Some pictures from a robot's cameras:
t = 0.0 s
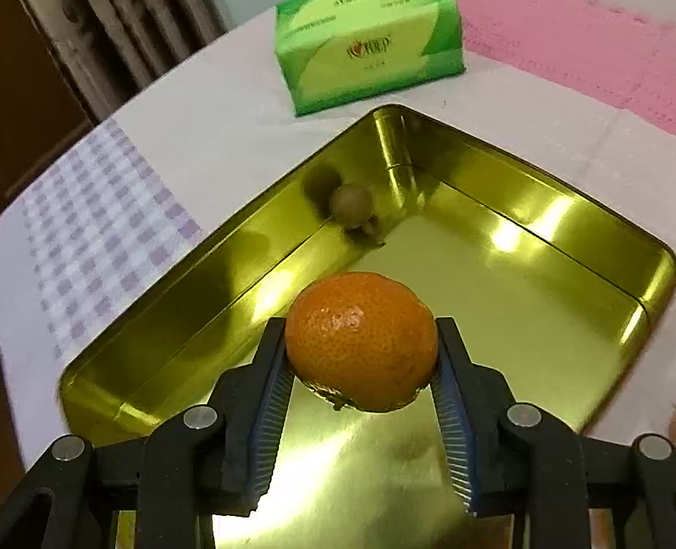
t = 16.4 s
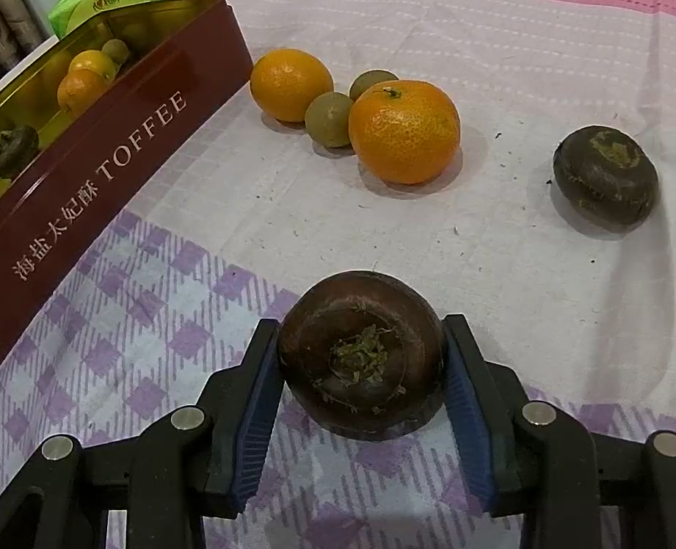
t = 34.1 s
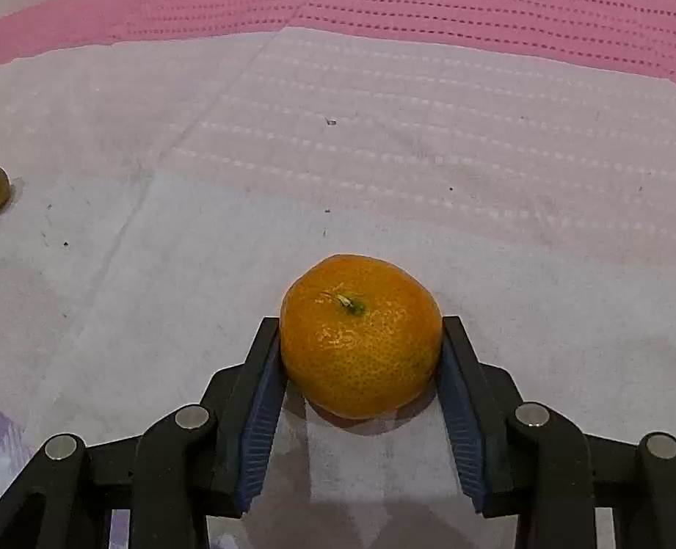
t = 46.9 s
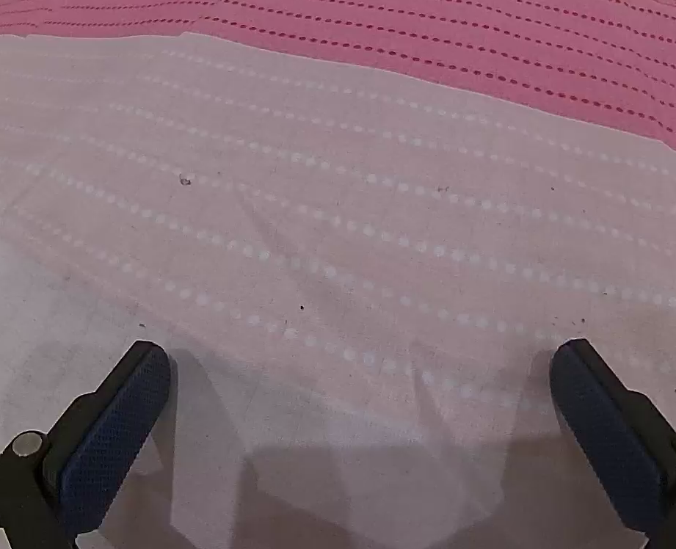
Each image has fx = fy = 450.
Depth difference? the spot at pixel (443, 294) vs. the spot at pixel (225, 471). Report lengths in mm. 20 mm
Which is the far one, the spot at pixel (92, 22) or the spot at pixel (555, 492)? the spot at pixel (92, 22)
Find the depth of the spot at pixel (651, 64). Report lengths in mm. 166 mm
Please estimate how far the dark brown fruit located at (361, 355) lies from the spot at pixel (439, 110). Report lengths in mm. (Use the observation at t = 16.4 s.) 93 mm
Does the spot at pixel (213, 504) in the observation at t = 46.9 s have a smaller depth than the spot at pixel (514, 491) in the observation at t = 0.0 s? no
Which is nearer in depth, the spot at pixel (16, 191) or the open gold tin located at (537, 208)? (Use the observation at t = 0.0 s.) the open gold tin located at (537, 208)
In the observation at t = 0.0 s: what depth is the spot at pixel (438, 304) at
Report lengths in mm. 211 mm
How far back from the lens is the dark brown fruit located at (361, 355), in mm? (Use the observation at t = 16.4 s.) 103 mm
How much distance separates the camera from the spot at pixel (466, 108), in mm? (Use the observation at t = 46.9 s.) 159 mm
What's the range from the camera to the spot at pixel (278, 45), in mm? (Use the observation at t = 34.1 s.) 233 mm
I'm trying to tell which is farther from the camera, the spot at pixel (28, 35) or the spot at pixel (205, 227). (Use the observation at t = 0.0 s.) the spot at pixel (28, 35)
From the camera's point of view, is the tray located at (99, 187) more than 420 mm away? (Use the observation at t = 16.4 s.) no
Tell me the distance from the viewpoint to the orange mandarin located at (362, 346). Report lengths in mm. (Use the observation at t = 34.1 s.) 102 mm
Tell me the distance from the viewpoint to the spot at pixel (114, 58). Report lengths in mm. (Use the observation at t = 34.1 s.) 267 mm
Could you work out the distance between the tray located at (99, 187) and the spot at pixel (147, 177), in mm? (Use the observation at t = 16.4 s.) 28 mm
